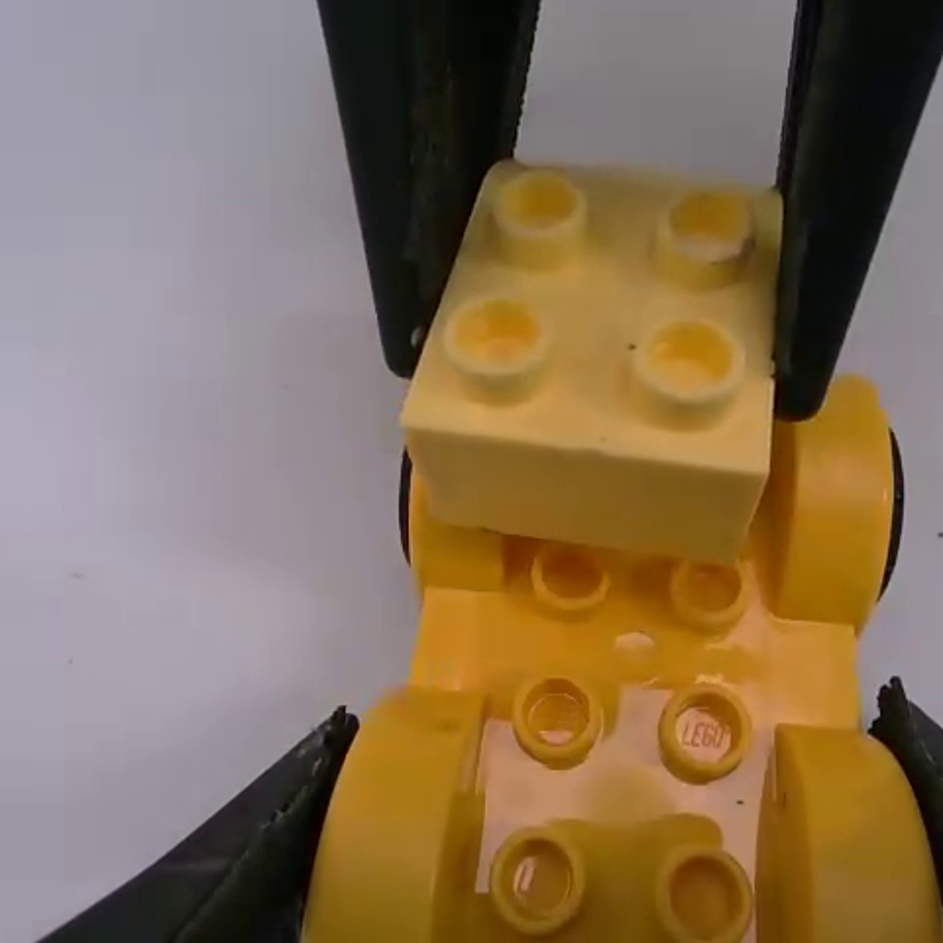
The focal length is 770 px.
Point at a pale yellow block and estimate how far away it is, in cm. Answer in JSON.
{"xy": [590, 401], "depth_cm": 6.9}
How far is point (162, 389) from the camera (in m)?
0.13
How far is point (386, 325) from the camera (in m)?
0.08
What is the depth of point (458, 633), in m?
0.09
